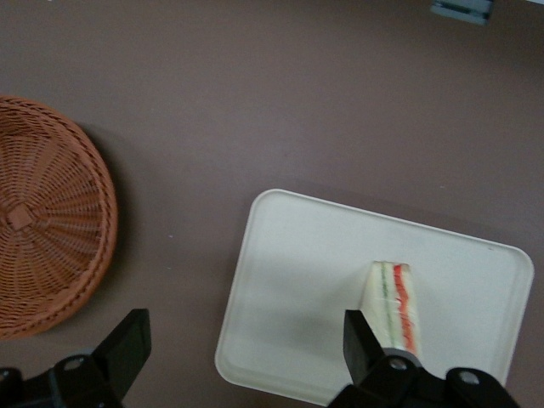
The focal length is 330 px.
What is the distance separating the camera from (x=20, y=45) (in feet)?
1.45

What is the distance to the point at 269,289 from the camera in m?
0.44

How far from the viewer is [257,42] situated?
43.7 cm

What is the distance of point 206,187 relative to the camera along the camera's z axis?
44.0 centimetres

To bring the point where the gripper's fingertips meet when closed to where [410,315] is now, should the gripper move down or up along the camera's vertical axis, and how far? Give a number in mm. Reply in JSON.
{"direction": "down", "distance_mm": 68}

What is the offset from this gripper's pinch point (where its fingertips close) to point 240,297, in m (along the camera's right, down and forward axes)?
(-0.033, 0.066, 0.275)

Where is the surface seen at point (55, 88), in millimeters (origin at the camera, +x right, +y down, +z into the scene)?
(-295, -161, 441)

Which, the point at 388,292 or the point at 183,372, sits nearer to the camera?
the point at 388,292

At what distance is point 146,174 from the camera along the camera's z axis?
0.44 metres

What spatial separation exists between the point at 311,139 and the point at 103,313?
0.36 meters

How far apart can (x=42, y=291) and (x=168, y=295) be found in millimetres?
165

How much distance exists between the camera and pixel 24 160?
430 millimetres

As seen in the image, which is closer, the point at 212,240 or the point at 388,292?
the point at 388,292

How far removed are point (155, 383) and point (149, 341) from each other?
1.170 ft

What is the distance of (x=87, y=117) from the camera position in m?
0.44

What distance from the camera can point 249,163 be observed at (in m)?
0.44

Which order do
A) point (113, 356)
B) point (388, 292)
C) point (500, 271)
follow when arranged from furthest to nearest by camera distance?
point (500, 271), point (388, 292), point (113, 356)

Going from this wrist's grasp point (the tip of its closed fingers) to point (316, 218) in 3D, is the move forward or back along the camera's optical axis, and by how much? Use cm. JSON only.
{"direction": "forward", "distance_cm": 27.2}

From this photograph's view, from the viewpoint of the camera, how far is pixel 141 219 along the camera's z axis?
441mm

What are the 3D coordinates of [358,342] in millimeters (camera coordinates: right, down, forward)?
(31, 49, 120)

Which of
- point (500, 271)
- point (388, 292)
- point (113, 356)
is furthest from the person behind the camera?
point (500, 271)

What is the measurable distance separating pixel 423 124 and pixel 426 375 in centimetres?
39.7

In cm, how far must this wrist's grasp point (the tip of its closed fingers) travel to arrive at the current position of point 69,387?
8.4

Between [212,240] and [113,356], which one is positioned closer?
[113,356]

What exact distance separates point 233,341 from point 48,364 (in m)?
0.25

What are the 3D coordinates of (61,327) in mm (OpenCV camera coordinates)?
(-288, 161, 443)

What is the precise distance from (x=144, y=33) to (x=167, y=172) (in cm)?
18.9
